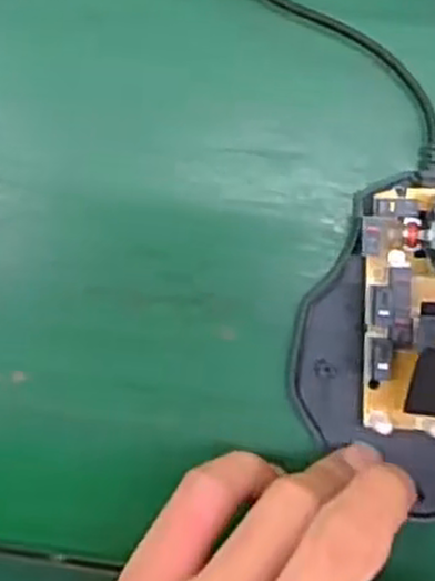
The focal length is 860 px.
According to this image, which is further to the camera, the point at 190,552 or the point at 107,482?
the point at 107,482

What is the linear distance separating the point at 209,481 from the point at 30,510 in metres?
0.075

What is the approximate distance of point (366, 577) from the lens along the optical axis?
0.238 m

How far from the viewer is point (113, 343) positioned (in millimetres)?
304

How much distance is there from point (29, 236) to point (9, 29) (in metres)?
0.074

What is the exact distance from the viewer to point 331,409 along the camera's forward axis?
301 millimetres

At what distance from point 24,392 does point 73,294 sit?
0.038 meters

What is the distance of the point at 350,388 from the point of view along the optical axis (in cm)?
30.2

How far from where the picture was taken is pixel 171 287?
30.4 cm

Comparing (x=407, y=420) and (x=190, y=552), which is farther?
(x=407, y=420)

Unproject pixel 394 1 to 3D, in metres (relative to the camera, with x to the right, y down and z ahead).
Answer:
(0.061, -0.099, 0.293)

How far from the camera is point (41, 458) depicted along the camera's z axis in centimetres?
30.4

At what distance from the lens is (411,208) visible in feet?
0.930

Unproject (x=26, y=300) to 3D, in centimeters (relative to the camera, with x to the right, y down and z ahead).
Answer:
(-6.8, 0.4, 29.9)

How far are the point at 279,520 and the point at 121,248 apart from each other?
0.106 meters

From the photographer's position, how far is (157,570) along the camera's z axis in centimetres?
26.0

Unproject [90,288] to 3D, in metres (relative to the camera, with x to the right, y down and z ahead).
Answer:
(-0.045, -0.001, 0.302)

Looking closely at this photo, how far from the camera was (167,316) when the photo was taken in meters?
0.304

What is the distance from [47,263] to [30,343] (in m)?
0.029

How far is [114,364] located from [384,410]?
9.1cm
